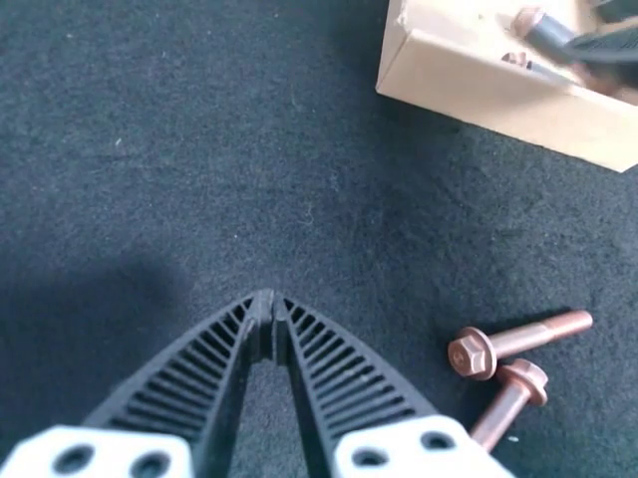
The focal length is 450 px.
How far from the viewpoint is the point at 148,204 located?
192 mm

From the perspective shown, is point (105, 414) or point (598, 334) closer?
point (105, 414)

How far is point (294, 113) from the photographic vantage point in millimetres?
224

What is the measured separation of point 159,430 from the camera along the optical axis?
0.08m

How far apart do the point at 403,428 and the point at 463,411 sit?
0.12 m

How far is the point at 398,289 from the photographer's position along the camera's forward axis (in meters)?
0.20

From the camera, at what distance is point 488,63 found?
0.21 m

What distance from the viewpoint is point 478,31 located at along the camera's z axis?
0.873 feet

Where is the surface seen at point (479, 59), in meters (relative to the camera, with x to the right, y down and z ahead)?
(0.074, -0.083, 0.207)

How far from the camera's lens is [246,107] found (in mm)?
221

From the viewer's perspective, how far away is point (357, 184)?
0.21 m

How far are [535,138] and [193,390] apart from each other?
0.738ft

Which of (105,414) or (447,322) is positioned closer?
(105,414)

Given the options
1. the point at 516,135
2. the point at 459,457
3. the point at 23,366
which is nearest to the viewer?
the point at 459,457

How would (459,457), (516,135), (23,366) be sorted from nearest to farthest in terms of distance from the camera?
(459,457), (23,366), (516,135)

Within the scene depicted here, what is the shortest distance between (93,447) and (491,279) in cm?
17.8

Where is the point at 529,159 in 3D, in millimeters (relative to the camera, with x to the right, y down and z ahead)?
(113, -43, 240)

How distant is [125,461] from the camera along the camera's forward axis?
6.9 cm

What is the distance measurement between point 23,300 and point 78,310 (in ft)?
0.07

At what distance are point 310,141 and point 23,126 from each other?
12.7 cm

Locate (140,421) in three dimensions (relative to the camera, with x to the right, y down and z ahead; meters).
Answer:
(-0.032, 0.032, 0.080)

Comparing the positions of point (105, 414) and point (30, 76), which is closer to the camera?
point (105, 414)

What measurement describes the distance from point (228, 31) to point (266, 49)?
0.073ft
